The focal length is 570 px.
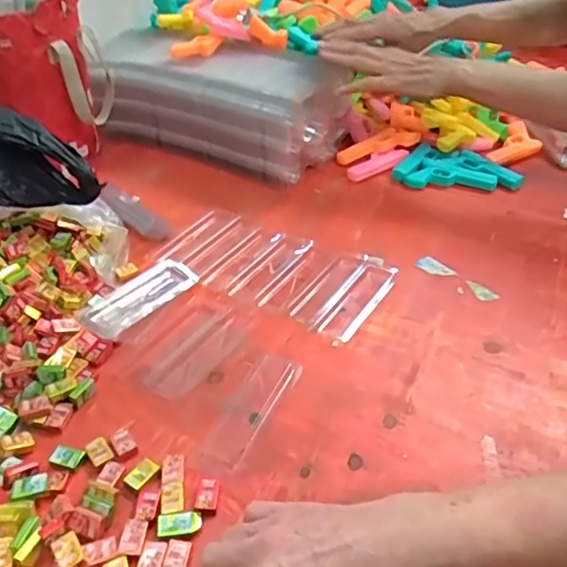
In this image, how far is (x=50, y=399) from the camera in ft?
1.660

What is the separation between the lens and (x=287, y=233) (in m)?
0.727

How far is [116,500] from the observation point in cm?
43.1

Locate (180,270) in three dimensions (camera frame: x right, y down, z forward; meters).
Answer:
(-0.115, -0.015, 0.639)

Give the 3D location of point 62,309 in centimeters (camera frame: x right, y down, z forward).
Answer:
(-23.0, 2.7, 59.5)

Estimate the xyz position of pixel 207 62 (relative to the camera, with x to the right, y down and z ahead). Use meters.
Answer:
(-0.115, -0.337, 0.871)

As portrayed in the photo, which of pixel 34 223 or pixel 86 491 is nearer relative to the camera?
pixel 86 491

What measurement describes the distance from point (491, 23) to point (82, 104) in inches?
23.30

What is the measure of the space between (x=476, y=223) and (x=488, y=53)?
1.516 feet

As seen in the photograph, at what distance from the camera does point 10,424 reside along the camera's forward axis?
49.1cm

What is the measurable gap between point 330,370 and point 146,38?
72.5cm

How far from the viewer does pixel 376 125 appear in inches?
36.43

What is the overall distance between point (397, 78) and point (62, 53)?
0.439 m

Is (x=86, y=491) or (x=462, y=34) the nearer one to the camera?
(x=86, y=491)

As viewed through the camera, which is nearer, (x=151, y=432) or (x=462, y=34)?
(x=151, y=432)

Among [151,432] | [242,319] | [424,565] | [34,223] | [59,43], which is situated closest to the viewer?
[424,565]

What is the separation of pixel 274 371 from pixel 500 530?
254mm

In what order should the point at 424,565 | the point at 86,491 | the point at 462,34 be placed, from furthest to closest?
1. the point at 462,34
2. the point at 86,491
3. the point at 424,565

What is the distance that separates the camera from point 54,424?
1.625ft

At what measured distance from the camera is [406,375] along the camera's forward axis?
0.534 m

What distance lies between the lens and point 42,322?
573 millimetres

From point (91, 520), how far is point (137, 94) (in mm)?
666

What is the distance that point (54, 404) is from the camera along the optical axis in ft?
1.662
